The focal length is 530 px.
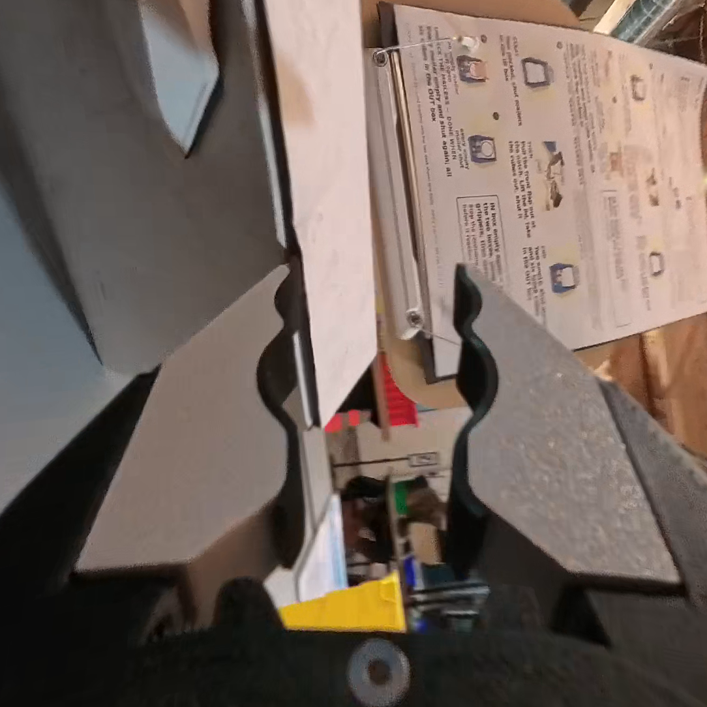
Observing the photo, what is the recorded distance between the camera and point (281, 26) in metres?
0.123

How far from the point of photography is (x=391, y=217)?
0.373m

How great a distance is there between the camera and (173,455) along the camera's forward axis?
8.0 cm

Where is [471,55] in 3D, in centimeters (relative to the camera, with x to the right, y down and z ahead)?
(9.6, -24.2, 39.6)

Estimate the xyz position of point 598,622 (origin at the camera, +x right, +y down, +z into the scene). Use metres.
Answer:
(0.028, 0.030, 0.060)

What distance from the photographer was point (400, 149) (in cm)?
37.7

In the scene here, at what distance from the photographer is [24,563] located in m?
0.068

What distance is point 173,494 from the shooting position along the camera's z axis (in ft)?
0.244

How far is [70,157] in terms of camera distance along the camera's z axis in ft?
0.557

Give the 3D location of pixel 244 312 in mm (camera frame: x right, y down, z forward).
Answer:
(-22, -10, 110)

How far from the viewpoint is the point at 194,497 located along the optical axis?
0.074 m

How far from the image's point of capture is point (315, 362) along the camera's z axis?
173mm
